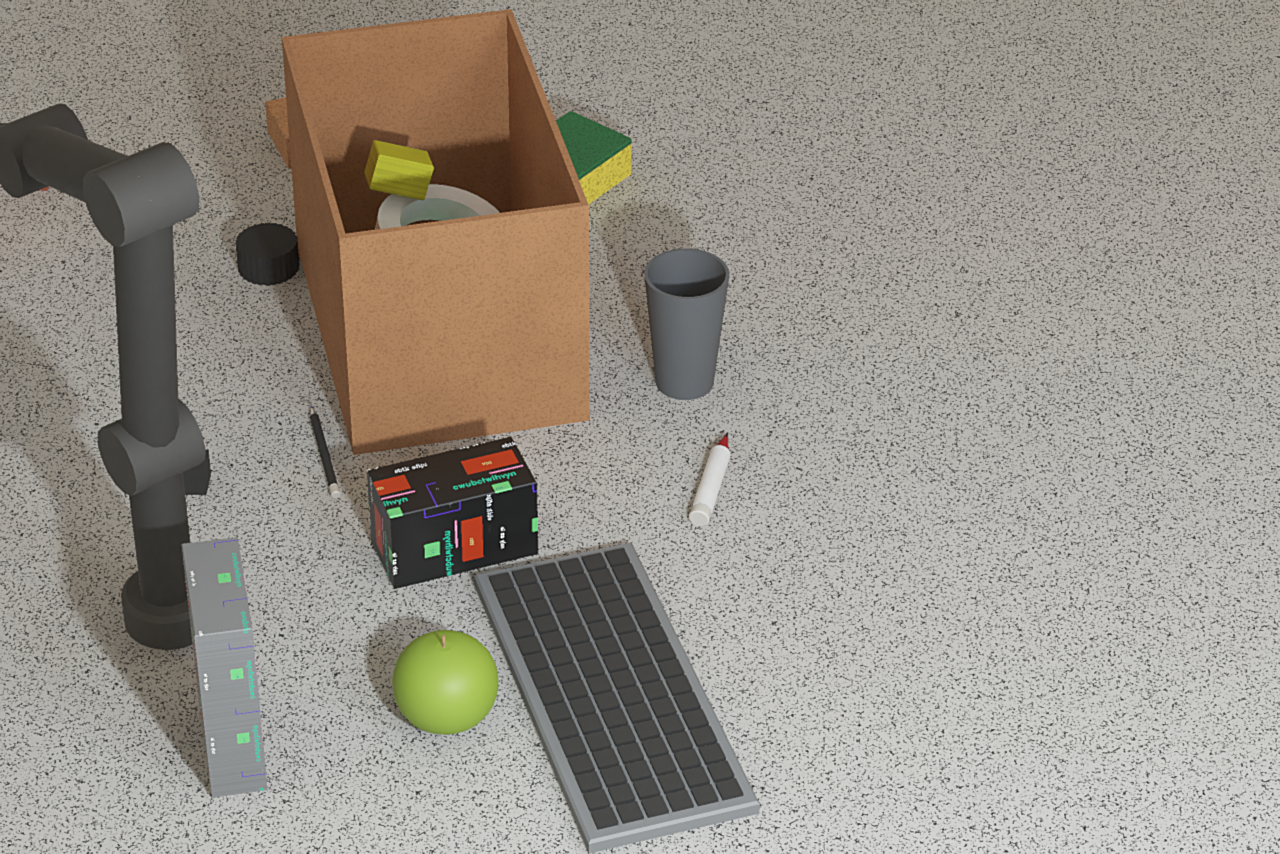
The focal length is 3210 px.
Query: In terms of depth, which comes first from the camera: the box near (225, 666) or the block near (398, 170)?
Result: The box is nearer the lens.
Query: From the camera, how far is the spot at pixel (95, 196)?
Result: The spot at pixel (95, 196) sits about 2.20 metres away.
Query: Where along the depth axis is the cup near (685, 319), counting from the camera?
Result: The depth is 2.64 metres.
